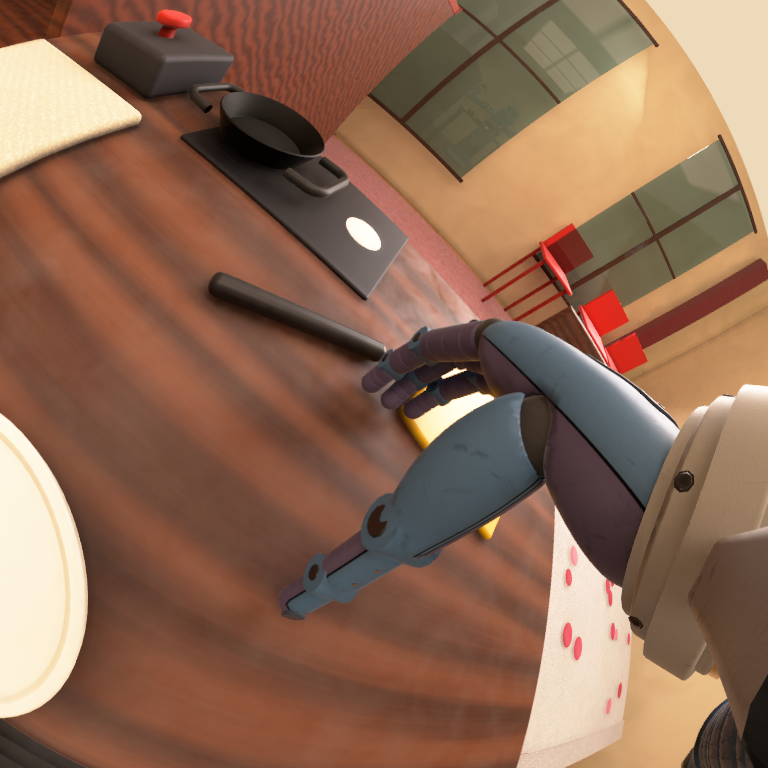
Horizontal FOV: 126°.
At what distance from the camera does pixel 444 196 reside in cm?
252.0

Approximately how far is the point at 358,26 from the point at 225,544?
4.459ft

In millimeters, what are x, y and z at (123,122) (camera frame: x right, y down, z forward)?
(-198, -199, 160)

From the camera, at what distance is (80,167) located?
5.42 inches

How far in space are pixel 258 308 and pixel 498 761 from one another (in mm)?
396

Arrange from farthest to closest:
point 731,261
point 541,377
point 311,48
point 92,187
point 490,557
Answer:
point 731,261, point 311,48, point 490,557, point 92,187, point 541,377

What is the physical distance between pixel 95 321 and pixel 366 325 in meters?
0.19

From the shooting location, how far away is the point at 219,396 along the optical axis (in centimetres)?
16.4

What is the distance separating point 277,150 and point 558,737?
1.71m

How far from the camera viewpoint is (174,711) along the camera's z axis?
81 millimetres

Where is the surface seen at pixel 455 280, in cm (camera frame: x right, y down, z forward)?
(52.7, -76.2, 246.9)

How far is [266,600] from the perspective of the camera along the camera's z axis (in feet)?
0.44

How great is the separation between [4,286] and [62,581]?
14.4 centimetres

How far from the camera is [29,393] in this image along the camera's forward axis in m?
0.10

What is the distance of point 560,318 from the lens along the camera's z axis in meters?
1.84

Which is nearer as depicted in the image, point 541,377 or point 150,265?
point 541,377

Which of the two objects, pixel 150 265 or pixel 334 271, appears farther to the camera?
pixel 334 271

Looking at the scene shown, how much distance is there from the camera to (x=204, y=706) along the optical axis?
90 millimetres

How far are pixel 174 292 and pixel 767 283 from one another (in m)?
4.18

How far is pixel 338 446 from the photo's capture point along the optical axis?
20.3 centimetres

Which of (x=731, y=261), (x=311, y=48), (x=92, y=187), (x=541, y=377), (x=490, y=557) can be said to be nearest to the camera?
(x=541, y=377)

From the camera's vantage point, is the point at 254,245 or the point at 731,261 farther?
the point at 731,261

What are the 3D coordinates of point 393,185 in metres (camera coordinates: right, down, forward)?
(0.078, -1.631, 2.563)
